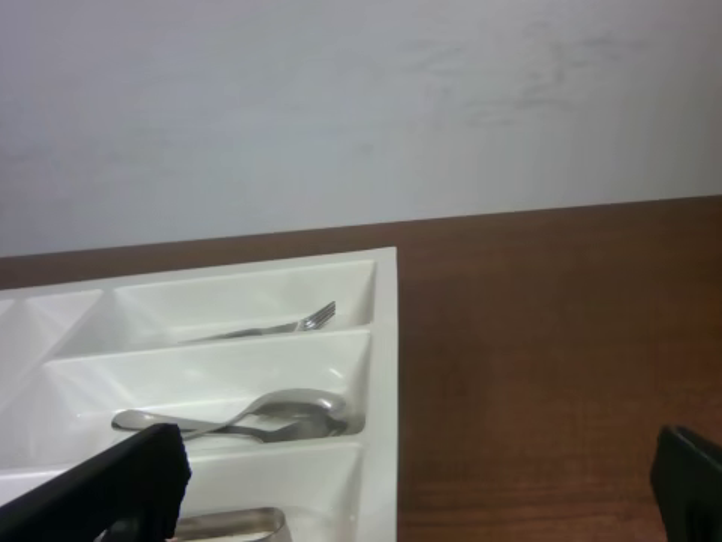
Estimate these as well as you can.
In the approach direction, what's the distance between the fingertips and the metal fork?
(1) 0.180m
(2) 0.106m
(3) 0.306m
(4) 0.062m
Answer: 3
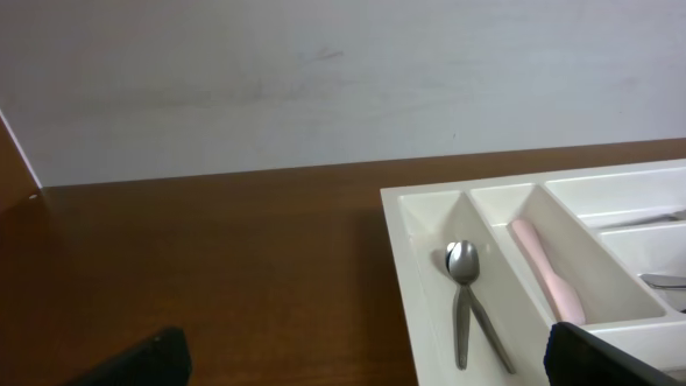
In the approach direction, what's the distance between the fingertips and the metal spoon at pixel 460,261?
(1) 0.136m
(2) 0.389m
(3) 0.230m
(4) 0.080m
Answer: 3
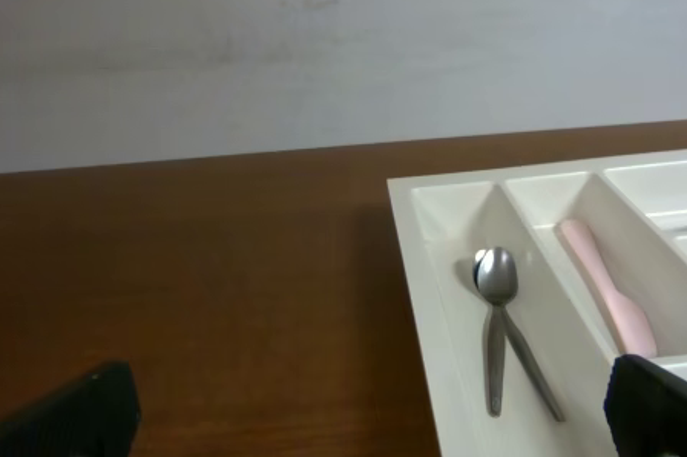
In the approach direction, what's the distance between the fingertips and the spoon at pixel 494,269?
(1) 0.142m
(2) 0.234m
Answer: 2
